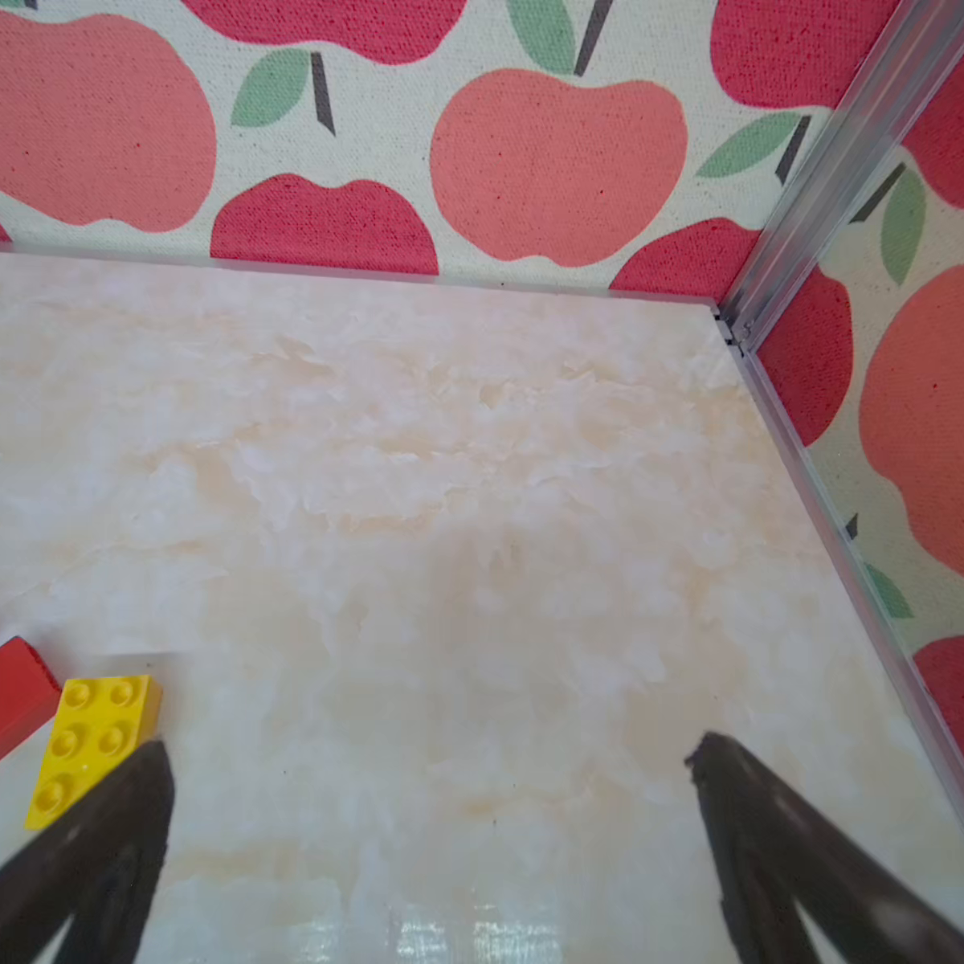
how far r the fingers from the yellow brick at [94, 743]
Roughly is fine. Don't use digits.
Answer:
seventeen centimetres
